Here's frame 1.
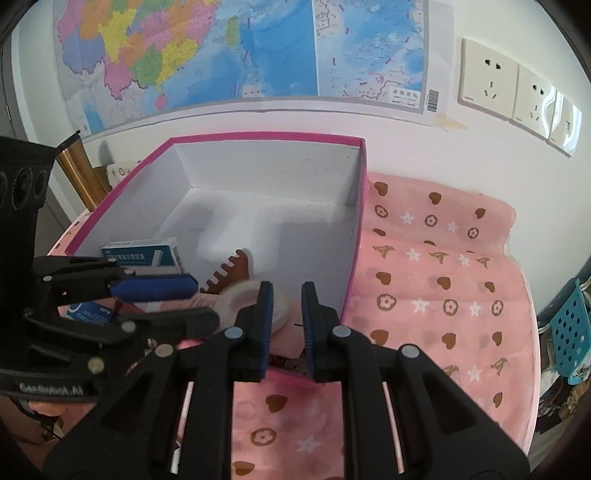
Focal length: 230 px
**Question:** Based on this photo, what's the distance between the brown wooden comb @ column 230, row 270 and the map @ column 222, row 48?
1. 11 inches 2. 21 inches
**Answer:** 1.

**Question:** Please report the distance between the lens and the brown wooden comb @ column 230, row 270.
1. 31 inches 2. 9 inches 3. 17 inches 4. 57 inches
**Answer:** 2.

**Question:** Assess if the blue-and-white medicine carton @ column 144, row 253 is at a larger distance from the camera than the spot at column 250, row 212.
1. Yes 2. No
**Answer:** 2.

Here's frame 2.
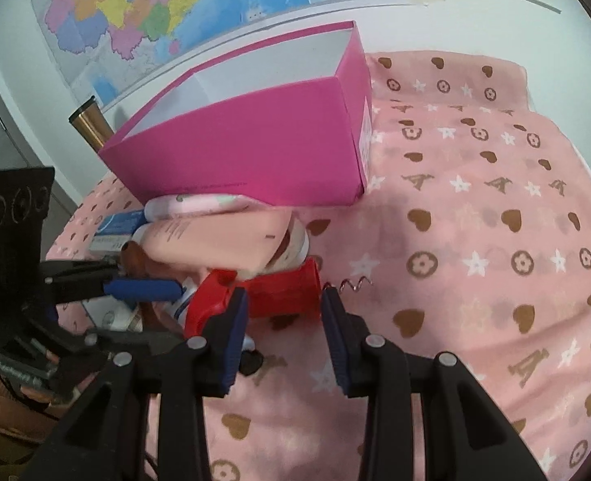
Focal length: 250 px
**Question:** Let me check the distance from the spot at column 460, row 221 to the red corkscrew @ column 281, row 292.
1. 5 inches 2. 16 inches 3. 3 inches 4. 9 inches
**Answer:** 1.

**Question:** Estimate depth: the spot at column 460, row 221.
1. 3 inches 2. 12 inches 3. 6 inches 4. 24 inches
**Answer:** 3.

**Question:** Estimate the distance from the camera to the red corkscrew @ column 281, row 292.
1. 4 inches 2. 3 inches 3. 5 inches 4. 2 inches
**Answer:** 3.

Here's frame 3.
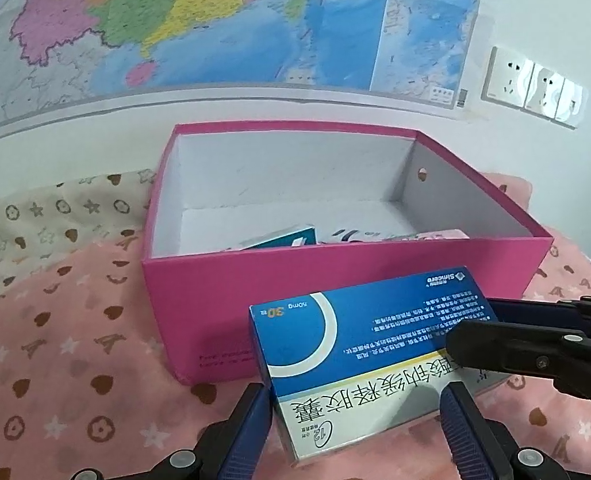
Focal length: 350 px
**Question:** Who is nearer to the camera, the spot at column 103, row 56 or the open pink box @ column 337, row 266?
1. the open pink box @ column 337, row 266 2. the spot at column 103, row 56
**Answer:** 1.

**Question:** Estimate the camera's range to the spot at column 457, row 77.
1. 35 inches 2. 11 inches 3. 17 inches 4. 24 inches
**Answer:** 3.

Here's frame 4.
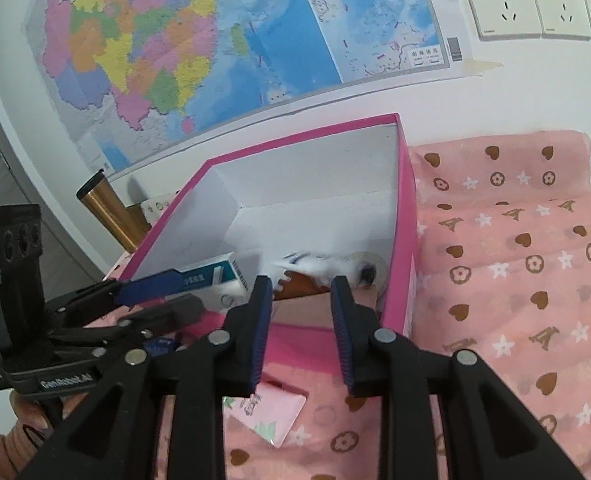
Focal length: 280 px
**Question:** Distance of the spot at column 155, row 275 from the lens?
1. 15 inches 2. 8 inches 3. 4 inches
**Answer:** 2.

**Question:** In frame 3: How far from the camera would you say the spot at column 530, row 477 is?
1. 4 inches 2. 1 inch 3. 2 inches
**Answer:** 3.

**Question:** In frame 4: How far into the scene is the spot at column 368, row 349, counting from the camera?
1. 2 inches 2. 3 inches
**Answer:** 2.

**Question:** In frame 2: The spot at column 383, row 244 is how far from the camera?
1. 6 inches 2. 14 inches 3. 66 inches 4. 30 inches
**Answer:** 1.

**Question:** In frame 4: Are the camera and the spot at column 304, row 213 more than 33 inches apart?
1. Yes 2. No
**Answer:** 2.

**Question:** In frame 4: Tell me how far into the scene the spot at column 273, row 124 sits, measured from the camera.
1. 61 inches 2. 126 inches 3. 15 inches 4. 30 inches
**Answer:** 3.

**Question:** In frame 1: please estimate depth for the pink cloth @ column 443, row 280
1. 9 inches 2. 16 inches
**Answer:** 1.

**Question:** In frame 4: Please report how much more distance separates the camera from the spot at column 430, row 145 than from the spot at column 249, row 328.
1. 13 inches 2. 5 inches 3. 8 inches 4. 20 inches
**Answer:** 3.

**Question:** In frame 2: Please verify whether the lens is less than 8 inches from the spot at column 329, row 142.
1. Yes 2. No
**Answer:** 1.

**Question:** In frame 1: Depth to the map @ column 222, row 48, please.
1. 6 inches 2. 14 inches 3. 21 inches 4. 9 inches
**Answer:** 4.

